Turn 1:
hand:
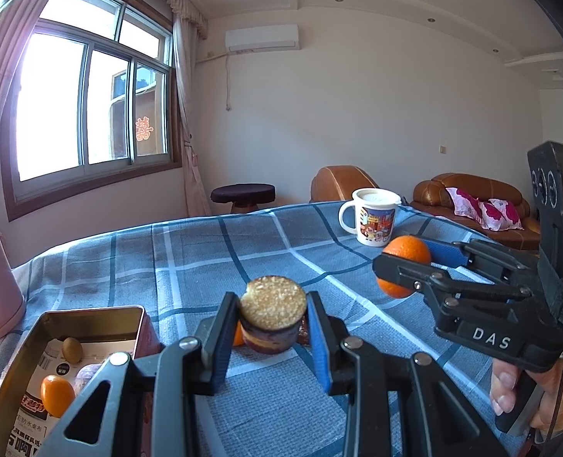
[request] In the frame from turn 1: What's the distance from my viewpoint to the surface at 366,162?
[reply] 2.40m from the camera.
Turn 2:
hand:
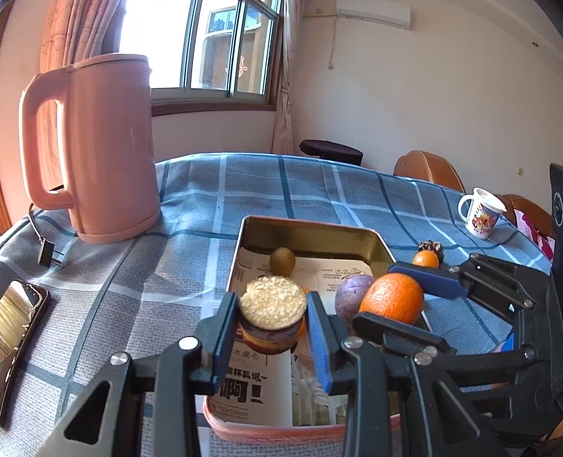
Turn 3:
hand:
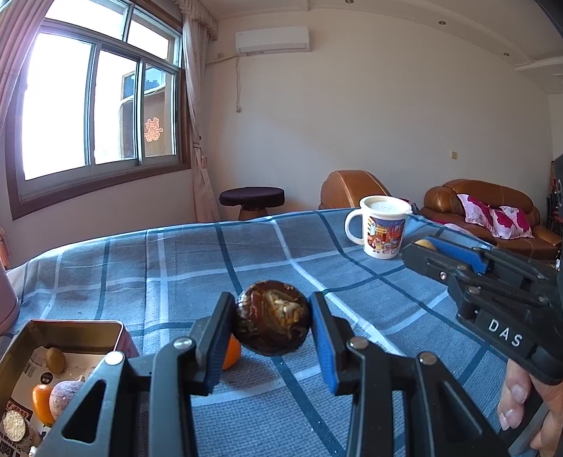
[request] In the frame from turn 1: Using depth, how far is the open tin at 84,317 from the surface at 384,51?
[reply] Looks like 3.12m.
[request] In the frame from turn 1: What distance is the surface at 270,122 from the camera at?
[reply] Roughly 2.34m.
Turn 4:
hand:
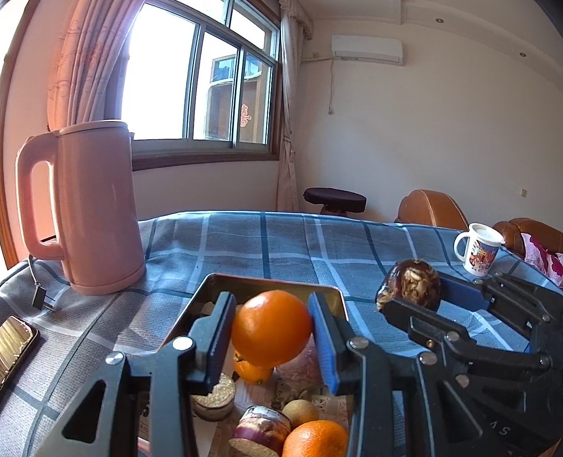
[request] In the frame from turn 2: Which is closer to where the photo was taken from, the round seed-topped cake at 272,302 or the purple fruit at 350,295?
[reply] Should be the round seed-topped cake.
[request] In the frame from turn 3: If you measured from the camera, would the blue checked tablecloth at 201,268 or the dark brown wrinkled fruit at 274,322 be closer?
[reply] The dark brown wrinkled fruit, it seems.
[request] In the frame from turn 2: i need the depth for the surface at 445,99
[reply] Roughly 1.75m from the viewpoint.
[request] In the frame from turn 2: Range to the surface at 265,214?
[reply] I'd estimate 0.35m.
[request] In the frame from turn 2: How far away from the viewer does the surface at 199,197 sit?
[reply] Around 0.35m.
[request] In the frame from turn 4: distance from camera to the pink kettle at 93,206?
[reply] 0.23m, roughly.
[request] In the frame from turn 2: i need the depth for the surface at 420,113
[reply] Estimated at 1.95m.
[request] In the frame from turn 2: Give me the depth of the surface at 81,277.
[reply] Roughly 0.18m from the viewpoint.
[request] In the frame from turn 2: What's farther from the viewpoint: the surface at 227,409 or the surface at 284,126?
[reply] Probably the surface at 284,126.
